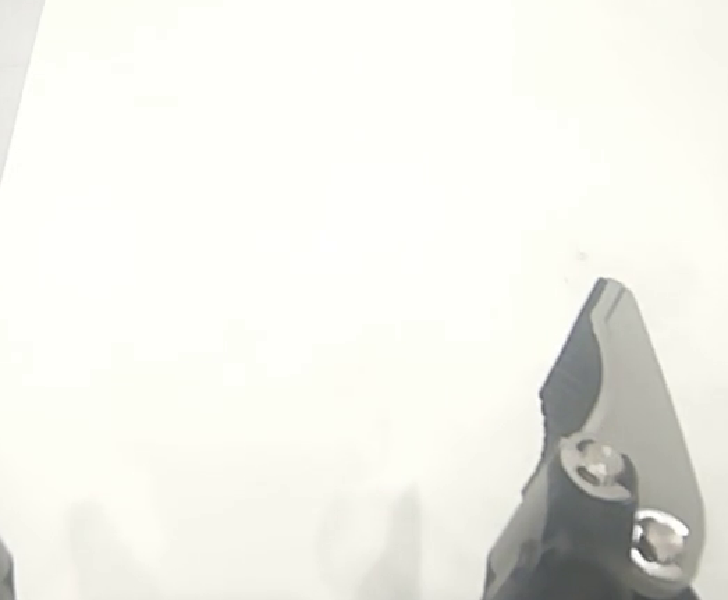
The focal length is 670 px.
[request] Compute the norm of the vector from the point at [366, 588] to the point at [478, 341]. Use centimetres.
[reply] 11.3
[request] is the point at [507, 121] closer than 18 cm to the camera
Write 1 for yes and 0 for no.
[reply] 0
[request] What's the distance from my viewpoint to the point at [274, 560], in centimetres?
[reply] 26.1
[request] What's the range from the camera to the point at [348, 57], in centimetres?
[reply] 40.3
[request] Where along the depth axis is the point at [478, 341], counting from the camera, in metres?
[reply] 0.307
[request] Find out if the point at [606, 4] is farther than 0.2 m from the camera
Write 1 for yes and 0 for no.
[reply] 1
